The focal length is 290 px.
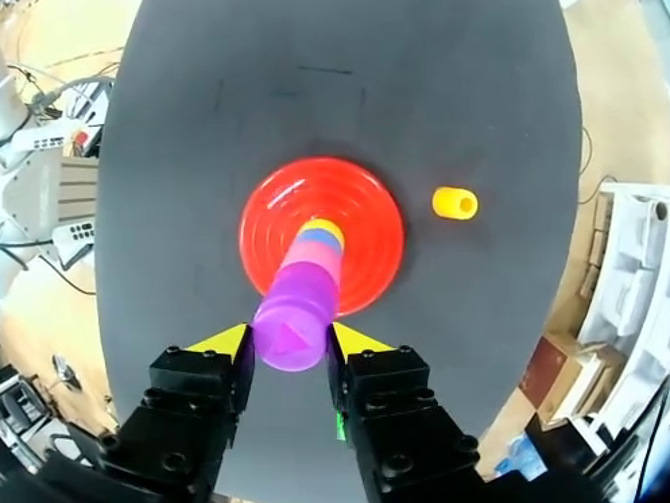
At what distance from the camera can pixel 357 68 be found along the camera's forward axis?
25.8cm

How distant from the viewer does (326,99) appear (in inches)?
10.52

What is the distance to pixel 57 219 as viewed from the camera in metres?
0.36

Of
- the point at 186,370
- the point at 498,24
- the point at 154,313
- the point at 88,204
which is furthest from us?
the point at 88,204

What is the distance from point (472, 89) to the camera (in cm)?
25.8

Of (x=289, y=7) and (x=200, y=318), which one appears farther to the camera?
(x=200, y=318)

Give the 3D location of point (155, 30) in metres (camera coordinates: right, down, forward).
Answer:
(-0.236, -0.299, 0.240)

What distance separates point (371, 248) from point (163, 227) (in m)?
0.25

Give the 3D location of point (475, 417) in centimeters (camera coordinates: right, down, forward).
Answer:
(23.2, 26.9, 36.2)

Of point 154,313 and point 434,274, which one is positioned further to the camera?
point 154,313

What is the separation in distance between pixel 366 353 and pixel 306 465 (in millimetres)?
464

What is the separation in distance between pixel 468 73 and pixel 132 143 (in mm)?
424

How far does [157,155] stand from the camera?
0.28 m

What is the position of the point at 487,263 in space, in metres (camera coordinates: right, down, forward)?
(0.181, 0.018, 0.304)

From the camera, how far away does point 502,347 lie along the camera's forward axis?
0.33 m

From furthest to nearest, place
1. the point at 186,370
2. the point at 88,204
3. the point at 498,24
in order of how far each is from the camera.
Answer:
the point at 88,204 → the point at 498,24 → the point at 186,370

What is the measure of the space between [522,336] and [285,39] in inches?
19.03

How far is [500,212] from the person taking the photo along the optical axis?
289 millimetres

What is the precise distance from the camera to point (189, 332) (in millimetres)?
338

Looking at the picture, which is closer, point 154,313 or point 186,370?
point 186,370

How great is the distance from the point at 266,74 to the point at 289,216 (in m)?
0.16

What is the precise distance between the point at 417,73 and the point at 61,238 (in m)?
0.67

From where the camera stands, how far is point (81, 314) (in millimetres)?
1205
